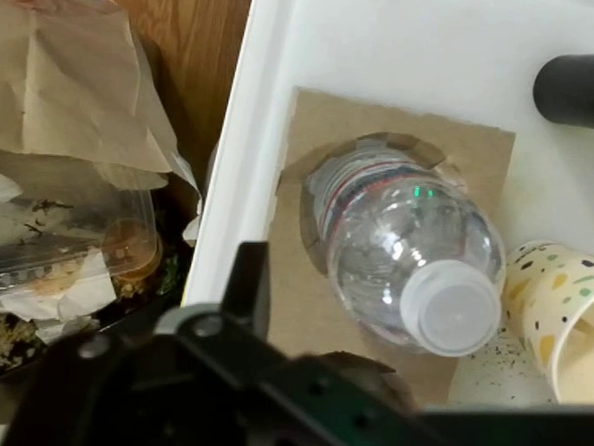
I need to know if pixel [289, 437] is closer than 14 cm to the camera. yes
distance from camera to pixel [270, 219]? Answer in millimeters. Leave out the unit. 308
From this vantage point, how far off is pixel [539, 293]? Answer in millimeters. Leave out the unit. 329
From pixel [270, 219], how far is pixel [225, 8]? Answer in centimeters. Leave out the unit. 107.4
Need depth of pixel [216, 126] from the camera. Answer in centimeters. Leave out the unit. 132.8
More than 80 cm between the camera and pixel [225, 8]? yes
